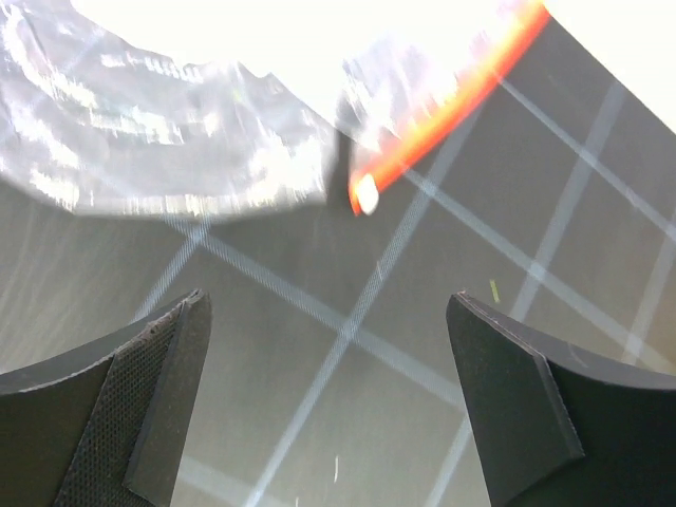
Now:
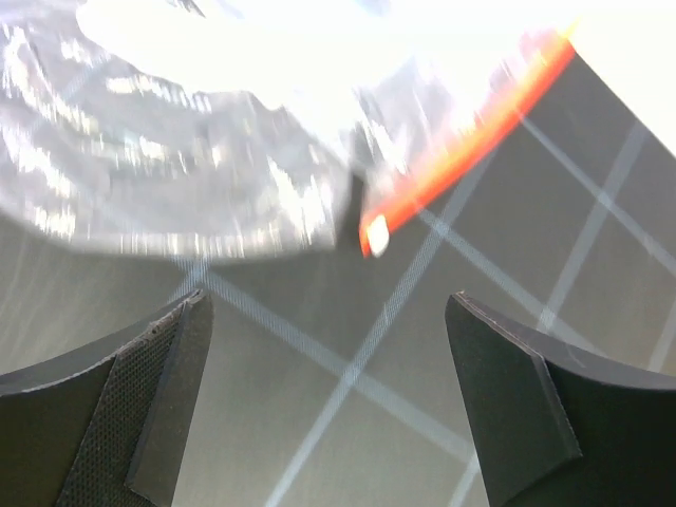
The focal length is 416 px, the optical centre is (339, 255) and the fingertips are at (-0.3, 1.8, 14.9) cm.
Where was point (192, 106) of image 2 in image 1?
[183, 77]
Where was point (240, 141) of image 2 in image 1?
[231, 108]
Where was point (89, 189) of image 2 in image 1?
[90, 159]
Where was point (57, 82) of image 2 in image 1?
[54, 58]
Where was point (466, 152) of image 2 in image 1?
[449, 113]
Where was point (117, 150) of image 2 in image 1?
[115, 121]
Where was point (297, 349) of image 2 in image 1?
[295, 306]
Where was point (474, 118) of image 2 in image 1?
[455, 80]
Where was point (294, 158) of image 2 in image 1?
[283, 122]
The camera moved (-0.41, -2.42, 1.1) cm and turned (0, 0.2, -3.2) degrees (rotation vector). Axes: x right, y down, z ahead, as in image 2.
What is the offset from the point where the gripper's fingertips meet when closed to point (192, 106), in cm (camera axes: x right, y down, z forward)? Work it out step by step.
Match in image 1: (183, 77)
Lens distortion: small
Corrected for the turn = (183, 77) rotated by (0, -0.2, 3.2) degrees = (192, 68)
Disparity in y = 68 - 106 = -38 px
Pixels from centre = 68 - 255 = -187 px
Depth = (focal length * move down - pixels from centre * move ahead) / disparity = (416 * (-2.42) - (-187) * 1.1) / (-38) = (-1006.72 - (-205.7)) / (-38) = -801.02 / (-38) = 21.1 cm
Right of the camera = (x - centre x) * depth / focal length = (192 - 339) * 21.1 / 416 = -7.5 cm
Down from the camera = (y - centre y) * depth / focal length = (106 - 255) * 21.1 / 416 = -7.6 cm
Offset = (right, down, depth) - fingertips = (-7.5, -7.6, 21.1) - (-0.3, 1.8, 14.9) = (-7.2, -9.4, 6.2) cm
Would closing now pinch that exact spot? no
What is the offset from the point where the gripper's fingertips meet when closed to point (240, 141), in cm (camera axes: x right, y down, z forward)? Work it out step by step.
Match in image 1: (231, 108)
Lens distortion: small
Corrected for the turn = (231, 108) rotated by (0, -0.2, 3.2) degrees = (238, 102)
Disparity in y = 102 - 141 = -39 px
Pixels from centre = 102 - 255 = -153 px
Depth = (focal length * move down - pixels from centre * move ahead) / disparity = (416 * (-2.42) - (-153) * 1.1) / (-39) = (-1006.72 - (-168.3)) / (-39) = -838.42 / (-39) = 21.5 cm
Right of the camera = (x - centre x) * depth / focal length = (240 - 339) * 21.5 / 416 = -5.1 cm
Down from the camera = (y - centre y) * depth / focal length = (141 - 255) * 21.5 / 416 = -5.9 cm
Offset = (right, down, depth) - fingertips = (-5.1, -5.9, 21.5) - (-0.3, 1.8, 14.9) = (-4.8, -7.7, 6.6) cm
Would closing now pinch that exact spot? no
